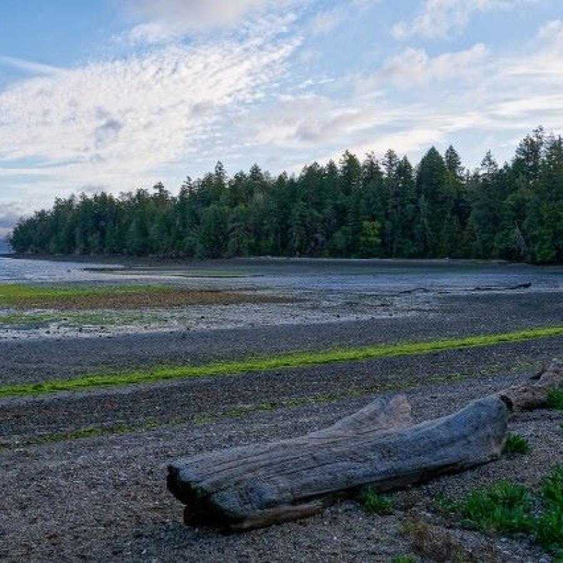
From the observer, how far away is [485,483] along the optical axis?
8609 mm

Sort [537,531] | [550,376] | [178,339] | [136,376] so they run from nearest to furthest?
[537,531], [550,376], [136,376], [178,339]

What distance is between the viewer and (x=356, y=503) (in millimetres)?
8055

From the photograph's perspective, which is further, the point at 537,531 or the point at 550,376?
the point at 550,376

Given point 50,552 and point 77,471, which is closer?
point 50,552

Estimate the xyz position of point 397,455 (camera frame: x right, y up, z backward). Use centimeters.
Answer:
(138, -207, -850)

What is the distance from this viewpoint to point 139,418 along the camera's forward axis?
1462 centimetres

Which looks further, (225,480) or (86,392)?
(86,392)

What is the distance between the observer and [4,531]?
7.92m

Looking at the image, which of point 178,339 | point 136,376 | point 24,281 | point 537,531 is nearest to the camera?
point 537,531

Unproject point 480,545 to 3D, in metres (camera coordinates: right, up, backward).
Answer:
(1.93, -2.57, -6.95)

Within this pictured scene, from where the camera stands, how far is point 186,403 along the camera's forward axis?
1611 cm

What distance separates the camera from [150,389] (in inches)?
725

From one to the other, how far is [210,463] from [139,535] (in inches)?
43.3

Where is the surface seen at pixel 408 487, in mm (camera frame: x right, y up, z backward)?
(1514, -2452, -8508)

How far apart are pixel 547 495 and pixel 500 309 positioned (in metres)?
35.5

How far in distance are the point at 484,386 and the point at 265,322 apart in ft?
65.9

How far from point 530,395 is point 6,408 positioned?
11257 millimetres

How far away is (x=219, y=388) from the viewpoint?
59.4 ft

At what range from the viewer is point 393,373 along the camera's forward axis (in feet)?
65.4

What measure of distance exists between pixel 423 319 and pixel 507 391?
24.0m

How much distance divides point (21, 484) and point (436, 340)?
21.5m

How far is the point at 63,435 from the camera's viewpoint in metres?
13.0
